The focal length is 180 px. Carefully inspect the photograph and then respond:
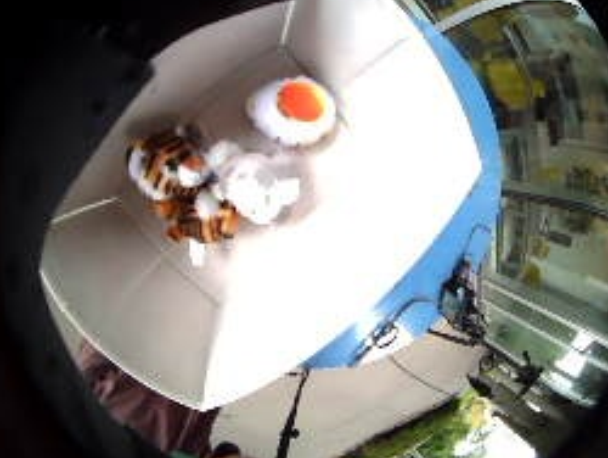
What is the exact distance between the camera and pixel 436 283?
509mm

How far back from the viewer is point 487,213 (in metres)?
0.49

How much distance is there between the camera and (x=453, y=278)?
49.1 cm

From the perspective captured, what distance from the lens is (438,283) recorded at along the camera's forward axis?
1.679 feet

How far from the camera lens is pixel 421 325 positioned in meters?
0.55

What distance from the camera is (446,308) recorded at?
496 mm
